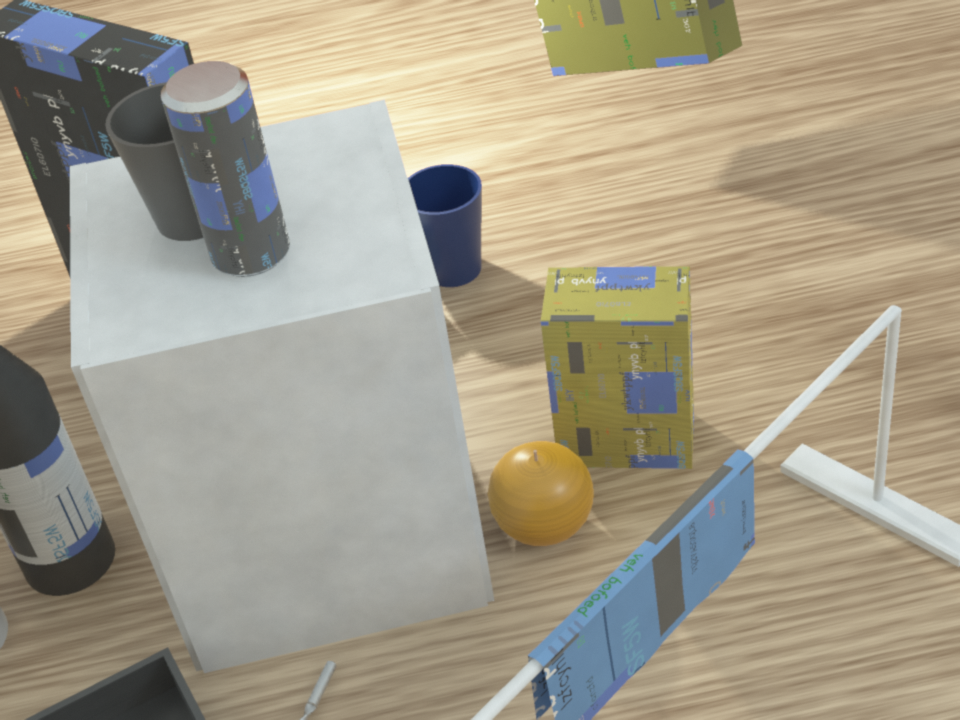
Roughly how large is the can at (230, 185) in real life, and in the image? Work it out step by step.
True span: about 13.9 cm
Edge pixels: (198, 63), (254, 275)
Span in the image = sqrt((254 - 198)^2 + (275 - 63)^2) = 219 px
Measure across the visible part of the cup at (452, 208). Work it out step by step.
True span: about 11.3 cm
Edge pixels: (440, 164), (473, 279)
Span in the image = sqrt((473 - 440)^2 + (279 - 164)^2) = 120 px
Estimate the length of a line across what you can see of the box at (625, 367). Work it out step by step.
True span: about 11.3 cm
Edge pixels: (546, 368), (692, 367)
Span in the image = sqrt((692 - 546)^2 + (368 - 367)^2) = 146 px
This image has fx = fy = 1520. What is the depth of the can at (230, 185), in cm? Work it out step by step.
Depth = focal length * true span / span in the image = 1520 * 13.9 / 219 = 96.5 cm
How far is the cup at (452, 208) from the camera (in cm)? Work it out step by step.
Depth = focal length * true span / span in the image = 1520 * 11.3 / 120 = 143.1 cm
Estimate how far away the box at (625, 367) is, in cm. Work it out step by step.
Depth = focal length * true span / span in the image = 1520 * 11.3 / 146 = 117.6 cm
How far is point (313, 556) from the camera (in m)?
1.090
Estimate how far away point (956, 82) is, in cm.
159.7
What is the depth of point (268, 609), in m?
1.118
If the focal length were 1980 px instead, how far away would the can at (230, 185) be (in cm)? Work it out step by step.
Depth = focal length * true span / span in the image = 1980 * 13.9 / 219 = 125.7 cm
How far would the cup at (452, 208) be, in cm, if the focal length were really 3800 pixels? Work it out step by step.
Depth = focal length * true span / span in the image = 3800 * 11.3 / 120 = 357.8 cm
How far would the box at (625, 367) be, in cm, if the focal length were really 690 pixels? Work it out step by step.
Depth = focal length * true span / span in the image = 690 * 11.3 / 146 = 53.4 cm
